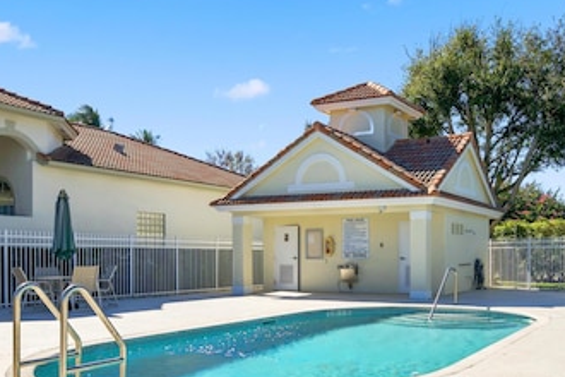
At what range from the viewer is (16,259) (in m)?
18.1

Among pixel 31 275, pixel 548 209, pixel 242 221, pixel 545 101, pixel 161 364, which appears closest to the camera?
pixel 161 364

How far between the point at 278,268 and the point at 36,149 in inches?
357

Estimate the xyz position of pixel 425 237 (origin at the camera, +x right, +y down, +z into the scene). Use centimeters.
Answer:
(437, 147, 1824)

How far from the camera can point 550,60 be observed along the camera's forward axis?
28818 millimetres

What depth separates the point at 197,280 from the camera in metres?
23.3

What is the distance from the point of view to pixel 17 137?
21.6 m

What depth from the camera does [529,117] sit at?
29.0m

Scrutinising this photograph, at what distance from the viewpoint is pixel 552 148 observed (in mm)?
29086

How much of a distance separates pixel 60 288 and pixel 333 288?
9099mm

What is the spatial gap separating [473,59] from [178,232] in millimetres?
16190

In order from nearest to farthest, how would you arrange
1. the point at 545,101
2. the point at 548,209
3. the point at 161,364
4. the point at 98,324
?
the point at 161,364 < the point at 98,324 < the point at 545,101 < the point at 548,209

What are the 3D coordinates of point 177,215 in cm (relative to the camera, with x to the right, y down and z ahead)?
(-442, 120, 2723)

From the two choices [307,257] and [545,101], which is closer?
[307,257]

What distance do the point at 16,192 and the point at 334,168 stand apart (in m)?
11.0

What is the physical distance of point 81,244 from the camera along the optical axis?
19567 mm

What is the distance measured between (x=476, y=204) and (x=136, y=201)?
13.4 meters

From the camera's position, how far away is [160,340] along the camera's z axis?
36.1 feet

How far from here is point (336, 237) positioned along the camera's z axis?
22114 mm

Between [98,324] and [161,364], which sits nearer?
[161,364]

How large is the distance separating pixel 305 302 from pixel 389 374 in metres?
9.46

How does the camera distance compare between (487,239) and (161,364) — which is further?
(487,239)

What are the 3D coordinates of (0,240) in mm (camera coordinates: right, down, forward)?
(-7532, 1489, 17776)
